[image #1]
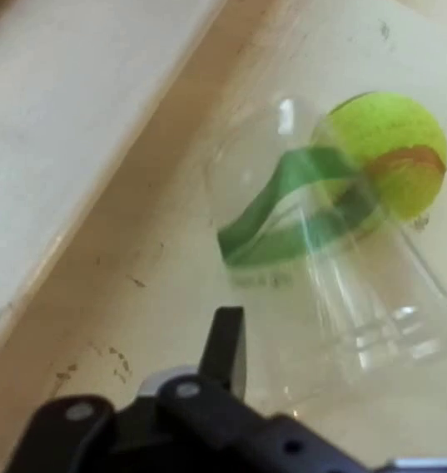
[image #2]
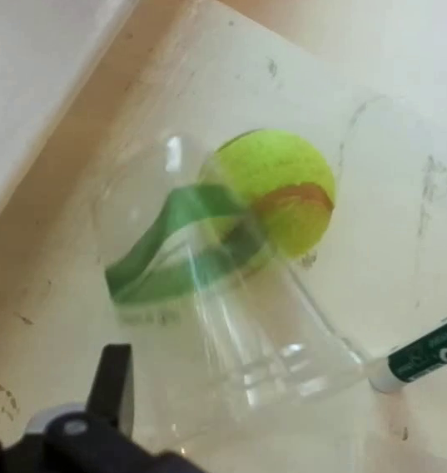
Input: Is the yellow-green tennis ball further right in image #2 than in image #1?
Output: no
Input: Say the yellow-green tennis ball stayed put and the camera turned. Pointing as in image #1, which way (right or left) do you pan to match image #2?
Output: right
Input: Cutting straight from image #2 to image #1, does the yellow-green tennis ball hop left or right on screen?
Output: right
